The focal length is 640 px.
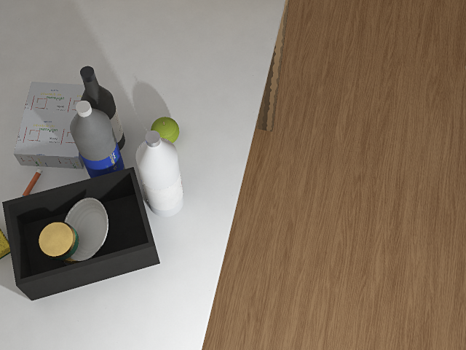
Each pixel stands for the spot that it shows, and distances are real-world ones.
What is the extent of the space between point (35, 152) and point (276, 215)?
1.06 meters

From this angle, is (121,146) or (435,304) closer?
(121,146)

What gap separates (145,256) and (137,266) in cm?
5.5

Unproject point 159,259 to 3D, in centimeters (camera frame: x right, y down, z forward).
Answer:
(-16.9, 19.4, 146.5)

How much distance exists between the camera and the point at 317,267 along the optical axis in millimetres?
2275

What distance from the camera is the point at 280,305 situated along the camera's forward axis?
2.21 meters

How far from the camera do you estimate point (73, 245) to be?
1.42 m

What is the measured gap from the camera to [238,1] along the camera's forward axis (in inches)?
72.42

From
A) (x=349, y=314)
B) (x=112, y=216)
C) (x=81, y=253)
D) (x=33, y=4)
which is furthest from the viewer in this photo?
(x=349, y=314)

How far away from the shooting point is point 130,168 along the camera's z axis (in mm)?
1463

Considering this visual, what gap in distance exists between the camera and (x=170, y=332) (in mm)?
1418

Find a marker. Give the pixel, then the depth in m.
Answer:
(32, 182), 1.564 m

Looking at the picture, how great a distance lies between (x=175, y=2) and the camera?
183.5 cm

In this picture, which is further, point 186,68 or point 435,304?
point 435,304

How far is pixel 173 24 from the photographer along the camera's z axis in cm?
180.0

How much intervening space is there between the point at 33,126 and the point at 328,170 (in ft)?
4.02

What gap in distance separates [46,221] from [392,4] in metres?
1.92

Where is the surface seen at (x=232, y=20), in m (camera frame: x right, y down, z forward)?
(-0.001, -0.435, 1.807)
